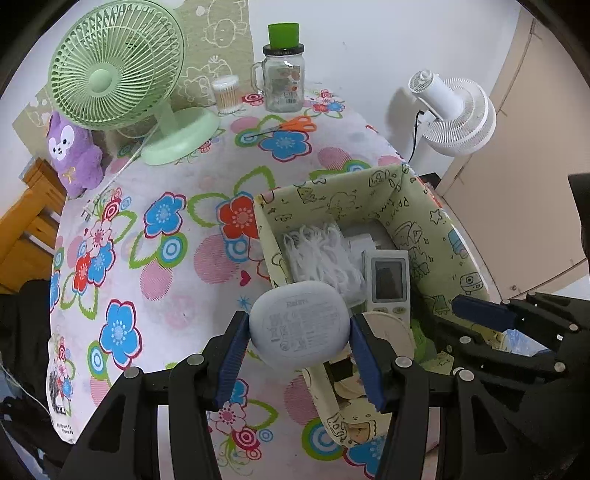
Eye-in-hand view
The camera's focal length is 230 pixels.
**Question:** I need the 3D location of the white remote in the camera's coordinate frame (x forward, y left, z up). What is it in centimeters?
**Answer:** 19.0, -8.2, -2.4

